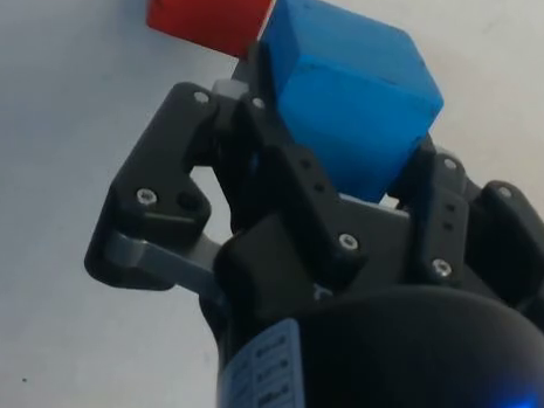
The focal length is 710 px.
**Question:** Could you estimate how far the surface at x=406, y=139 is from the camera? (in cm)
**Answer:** 20.8

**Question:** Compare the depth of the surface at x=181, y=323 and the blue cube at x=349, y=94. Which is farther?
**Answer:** surface at x=181, y=323

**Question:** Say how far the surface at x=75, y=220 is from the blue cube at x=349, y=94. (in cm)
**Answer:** 26.9

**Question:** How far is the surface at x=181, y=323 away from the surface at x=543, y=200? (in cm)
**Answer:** 24.5

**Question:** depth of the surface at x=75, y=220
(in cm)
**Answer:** 42.5

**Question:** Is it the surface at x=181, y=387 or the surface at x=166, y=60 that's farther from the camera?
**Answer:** surface at x=181, y=387

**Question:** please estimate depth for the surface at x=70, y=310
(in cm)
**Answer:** 46.9

